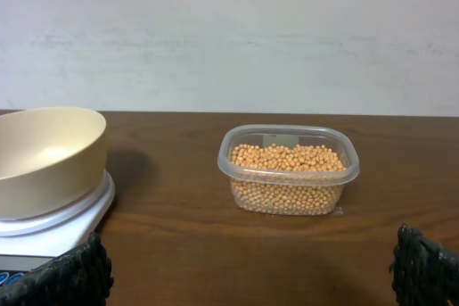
end effector tip to the scale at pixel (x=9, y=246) distance = 30.4 cm
fingertips → the bowl at pixel (x=35, y=150) = 39.2 cm
